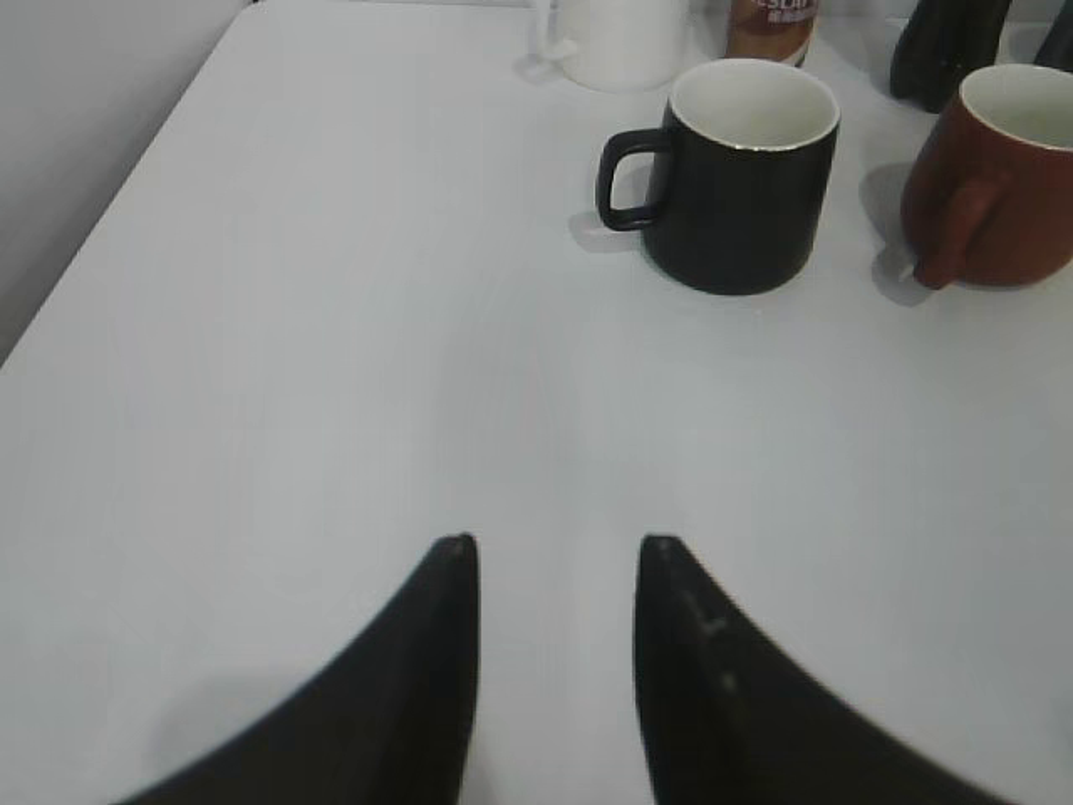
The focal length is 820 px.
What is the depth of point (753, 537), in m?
0.327
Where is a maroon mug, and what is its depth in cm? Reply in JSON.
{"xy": [1001, 173], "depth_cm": 37.9}
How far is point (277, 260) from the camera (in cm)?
43.8
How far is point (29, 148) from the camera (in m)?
0.499
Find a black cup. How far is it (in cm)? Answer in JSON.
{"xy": [741, 173], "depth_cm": 37.6}
